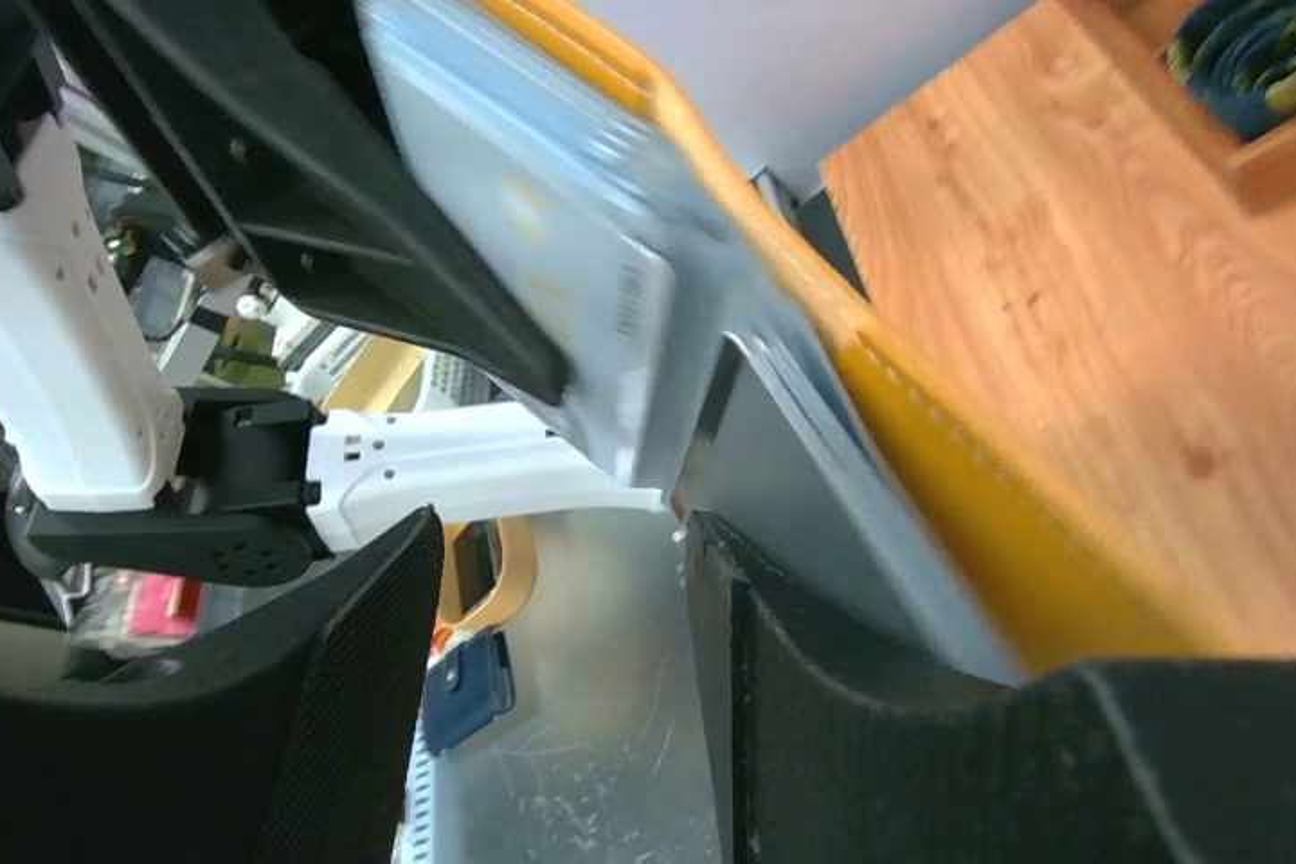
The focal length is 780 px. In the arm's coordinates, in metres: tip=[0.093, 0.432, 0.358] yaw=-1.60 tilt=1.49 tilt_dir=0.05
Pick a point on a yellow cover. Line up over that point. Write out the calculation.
Yellow cover: at (924, 422)
Where the gripper would land: (1089, 769)
Error right in the image ≈ 0.072 m, after correcting for the viewing angle (in raw pixels, the point is left of the landing spot)
Error up in the image ≈ -0.014 m, after correcting for the viewing angle (in raw pixels, the point is above the landing spot)
Image right, in the arm's axes = (cos(yaw), sin(yaw)) = (cos(-1.60), sin(-1.60)) = (-0.029, -1.000)
Image up, in the arm's axes = (-sin(yaw), cos(yaw)) = (1.000, -0.029)
Move = error right × image right + error up × image up = 0.072 × (-0.029, -1.000) + (-0.014) × (1.000, -0.029) = (-0.016, -0.072) m
Target = tip + move = (0.093, 0.432) + (-0.016, -0.072) = (0.077, 0.360) m
Length of the move = √((-0.016)² + (-0.072)²) = 0.074 m
Lined up before the move (within 0.02 m)? 0.074 ≥ 0.02, so no
